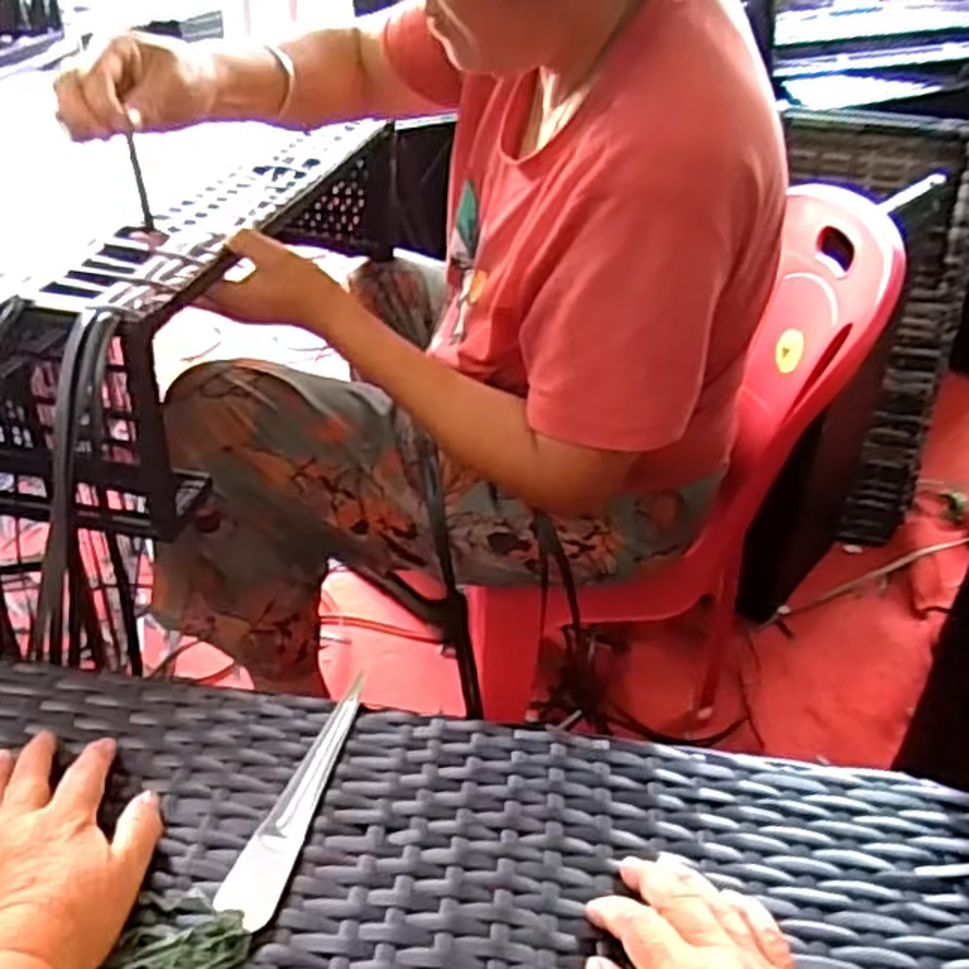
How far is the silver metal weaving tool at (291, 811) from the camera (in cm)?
49.9
